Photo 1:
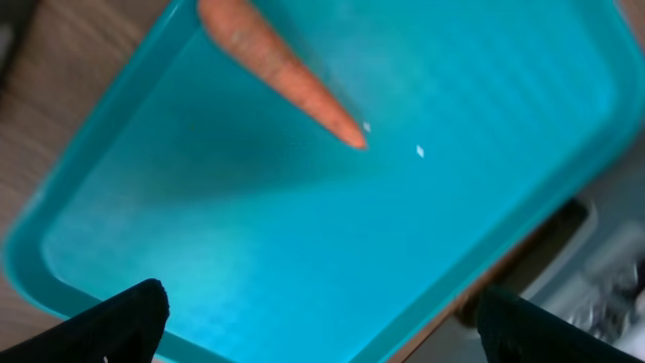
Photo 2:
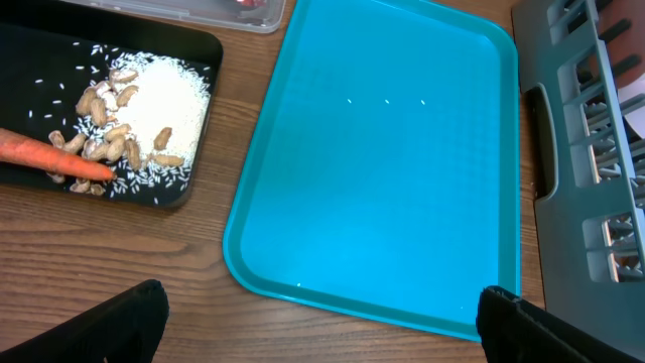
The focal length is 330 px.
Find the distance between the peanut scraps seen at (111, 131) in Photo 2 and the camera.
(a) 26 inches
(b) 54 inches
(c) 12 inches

(c)

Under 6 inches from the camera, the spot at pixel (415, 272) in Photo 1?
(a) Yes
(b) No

(b)

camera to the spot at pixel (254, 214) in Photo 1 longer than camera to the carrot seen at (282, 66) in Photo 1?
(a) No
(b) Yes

(b)

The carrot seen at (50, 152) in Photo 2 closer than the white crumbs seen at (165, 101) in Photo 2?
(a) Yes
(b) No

(a)

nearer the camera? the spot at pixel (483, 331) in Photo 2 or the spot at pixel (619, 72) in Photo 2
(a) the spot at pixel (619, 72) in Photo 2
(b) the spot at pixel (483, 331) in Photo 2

(b)

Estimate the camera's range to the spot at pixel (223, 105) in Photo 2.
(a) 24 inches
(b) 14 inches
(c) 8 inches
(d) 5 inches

(b)

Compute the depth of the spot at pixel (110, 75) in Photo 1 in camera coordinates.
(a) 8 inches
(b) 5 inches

(a)

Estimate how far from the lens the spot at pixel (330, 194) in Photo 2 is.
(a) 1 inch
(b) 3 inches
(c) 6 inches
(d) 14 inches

(d)

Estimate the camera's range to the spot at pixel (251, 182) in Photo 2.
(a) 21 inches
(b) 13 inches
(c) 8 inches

(b)

